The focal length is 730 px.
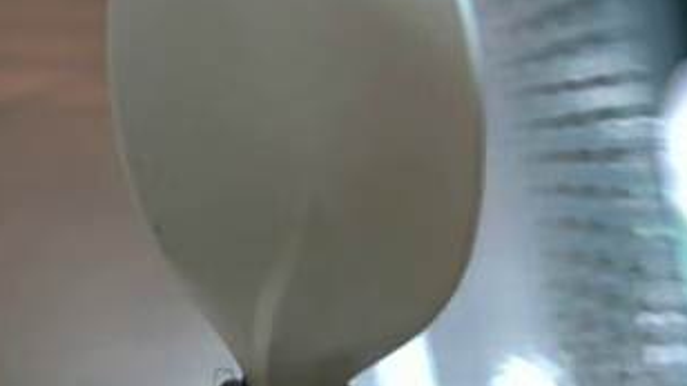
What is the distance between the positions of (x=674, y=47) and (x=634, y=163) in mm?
56

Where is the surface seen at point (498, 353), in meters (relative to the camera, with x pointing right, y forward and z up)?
(0.067, 0.328, -0.070)

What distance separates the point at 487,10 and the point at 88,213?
19.1 centimetres

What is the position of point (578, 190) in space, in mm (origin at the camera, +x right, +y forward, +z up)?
(103, 332, 1)

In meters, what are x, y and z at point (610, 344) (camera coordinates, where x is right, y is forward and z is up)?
(0.118, 0.339, -0.068)

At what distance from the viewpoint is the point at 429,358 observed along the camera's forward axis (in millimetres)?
322

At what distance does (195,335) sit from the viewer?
30.2 cm

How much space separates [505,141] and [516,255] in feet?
0.164

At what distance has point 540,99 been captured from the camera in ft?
1.070

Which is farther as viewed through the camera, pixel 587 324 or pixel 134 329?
pixel 587 324

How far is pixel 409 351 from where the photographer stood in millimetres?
320

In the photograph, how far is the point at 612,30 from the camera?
1.088ft

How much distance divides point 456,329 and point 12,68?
21.7 centimetres

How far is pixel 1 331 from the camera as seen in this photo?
28.6cm

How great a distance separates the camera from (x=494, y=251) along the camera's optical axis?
32.5 centimetres

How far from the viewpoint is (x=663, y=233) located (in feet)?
1.120

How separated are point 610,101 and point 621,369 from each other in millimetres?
120

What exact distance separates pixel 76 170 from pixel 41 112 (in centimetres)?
2.8

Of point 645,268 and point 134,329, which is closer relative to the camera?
point 134,329

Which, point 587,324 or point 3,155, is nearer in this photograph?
point 3,155

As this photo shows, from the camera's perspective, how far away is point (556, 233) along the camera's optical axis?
0.330 meters
